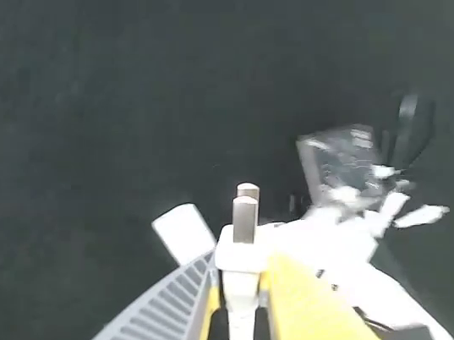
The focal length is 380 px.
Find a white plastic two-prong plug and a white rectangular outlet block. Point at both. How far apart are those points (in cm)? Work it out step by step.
White plastic two-prong plug: pixel (241, 241), depth: about 11.5 cm
White rectangular outlet block: pixel (183, 231), depth: about 32.0 cm
Difference across the image: about 5.6 cm
Depth difference = 32.0 - 11.5 = 20.5 cm
Total distance = sqrt(difference across the image^2 + depth difference^2) = sqrt(5.6^2 + 20.5^2) = 21.3 cm
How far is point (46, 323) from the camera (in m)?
0.28
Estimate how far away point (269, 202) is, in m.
0.36
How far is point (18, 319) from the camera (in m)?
0.27
